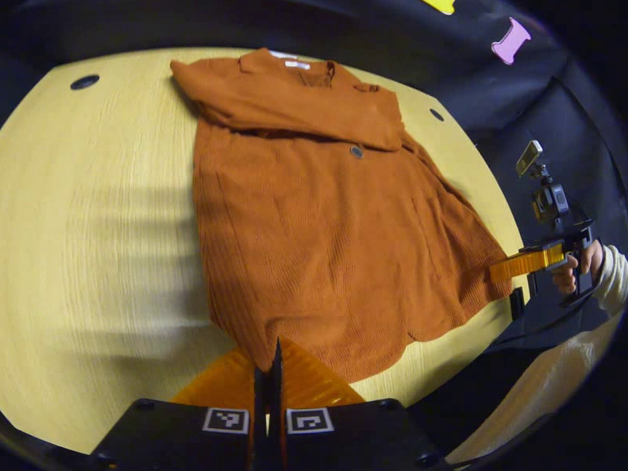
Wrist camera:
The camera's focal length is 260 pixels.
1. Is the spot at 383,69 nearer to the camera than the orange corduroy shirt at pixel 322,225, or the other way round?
orange corduroy shirt at pixel 322,225
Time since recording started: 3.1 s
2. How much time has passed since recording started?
3.1 seconds
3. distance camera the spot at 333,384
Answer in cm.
9.2
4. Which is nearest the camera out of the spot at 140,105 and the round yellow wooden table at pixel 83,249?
round yellow wooden table at pixel 83,249
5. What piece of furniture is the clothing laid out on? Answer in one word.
Table
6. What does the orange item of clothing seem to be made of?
It seems to be made of a ribbed fabric, like corduroy.
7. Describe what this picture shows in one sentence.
A rust-orange long-sleeved garment lies on a light wood-grain table while two grippers, one of them held by a person's hand, are at its lower edge.
